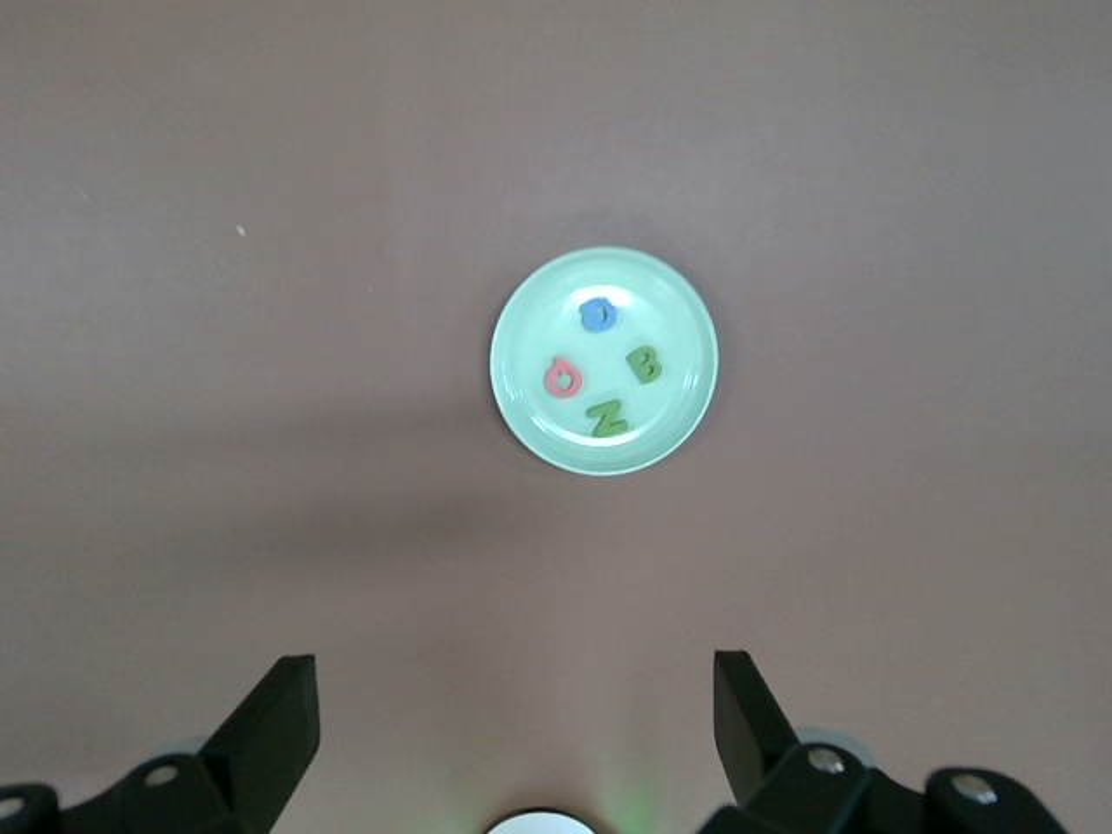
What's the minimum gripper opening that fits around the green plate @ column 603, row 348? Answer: Roughly 20 cm
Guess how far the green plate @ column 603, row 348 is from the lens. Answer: Roughly 60 cm
